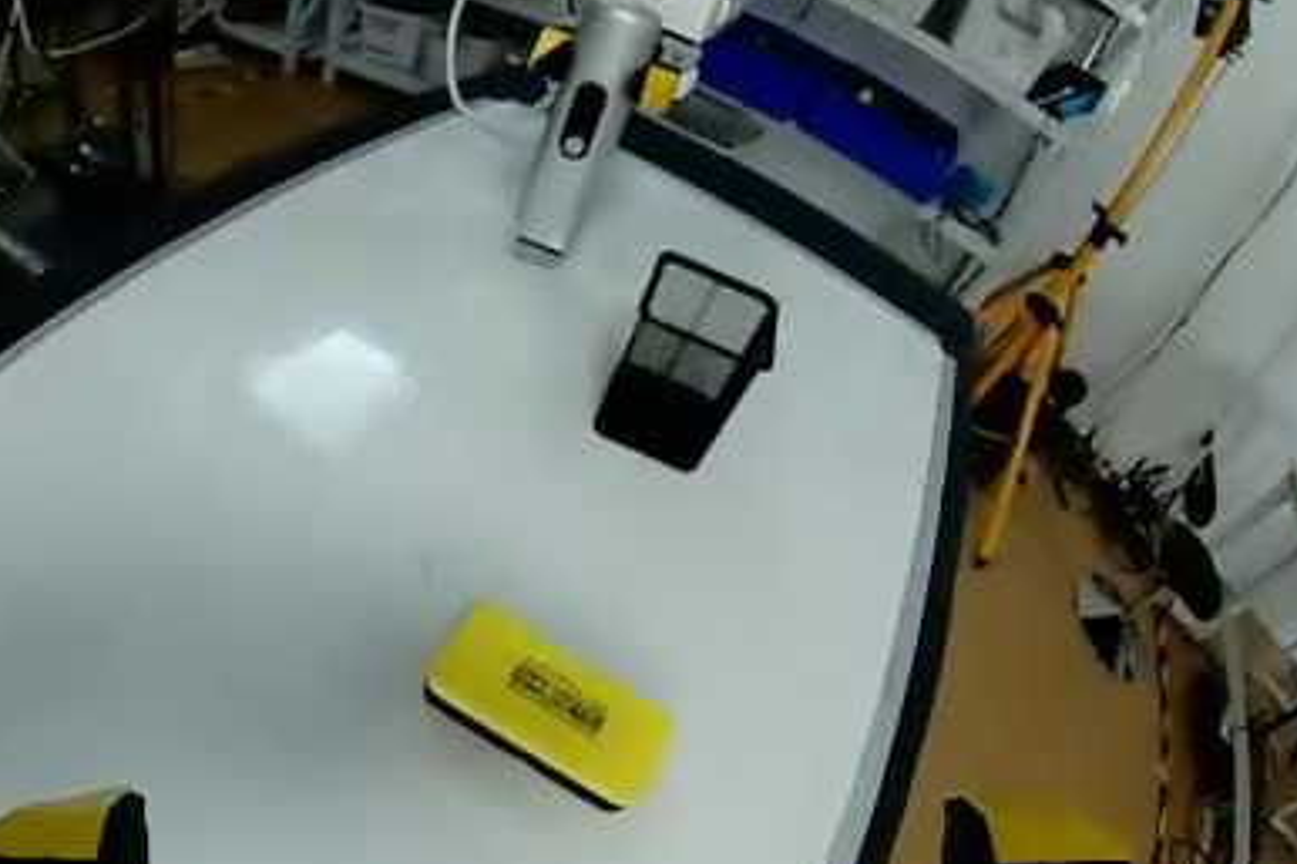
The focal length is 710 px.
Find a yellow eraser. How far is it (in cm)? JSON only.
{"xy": [509, 684], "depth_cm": 30.2}
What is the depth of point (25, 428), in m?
0.336
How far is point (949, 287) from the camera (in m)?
1.868
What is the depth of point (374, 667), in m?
0.317
